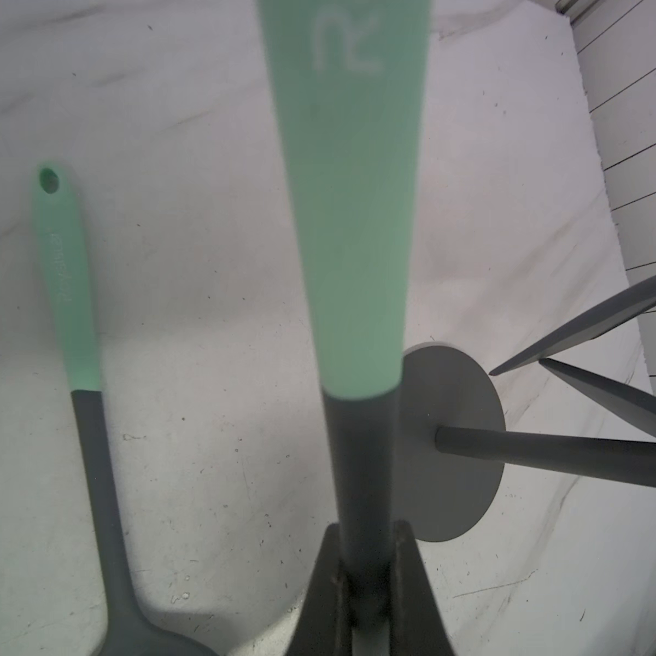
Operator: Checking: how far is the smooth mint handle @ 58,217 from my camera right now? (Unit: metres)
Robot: 0.188 m
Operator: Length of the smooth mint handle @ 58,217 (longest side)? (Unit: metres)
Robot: 0.111 m
